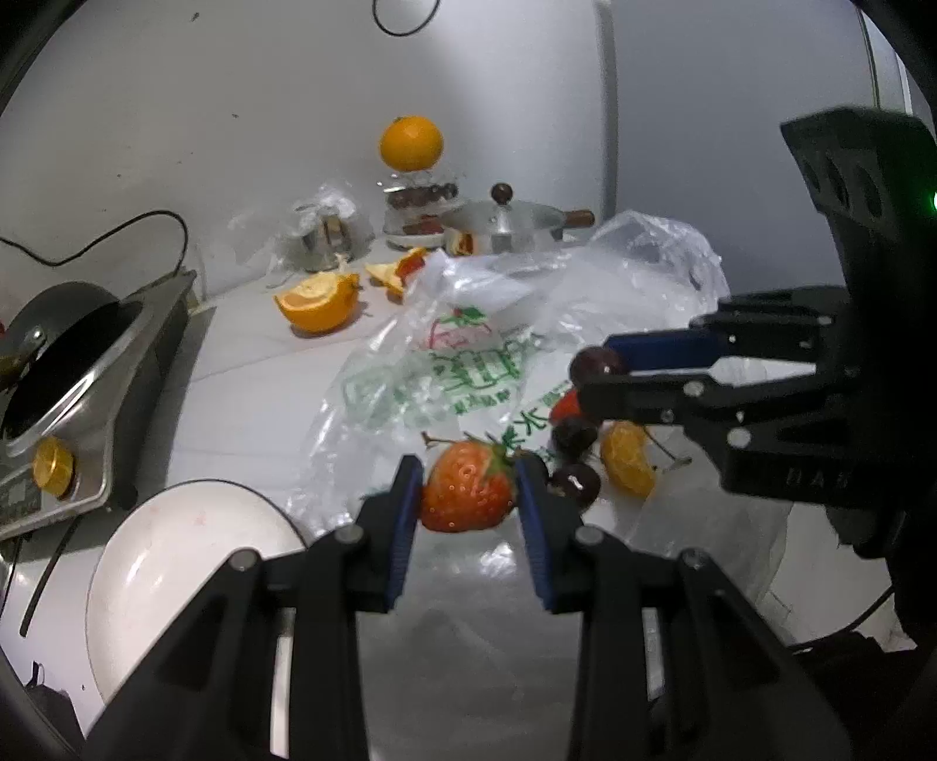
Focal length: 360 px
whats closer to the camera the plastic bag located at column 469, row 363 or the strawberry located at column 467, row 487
The strawberry, I think.

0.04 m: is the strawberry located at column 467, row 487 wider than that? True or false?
false

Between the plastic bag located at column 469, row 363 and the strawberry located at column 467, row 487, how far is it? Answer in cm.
Estimated: 19.4 cm.

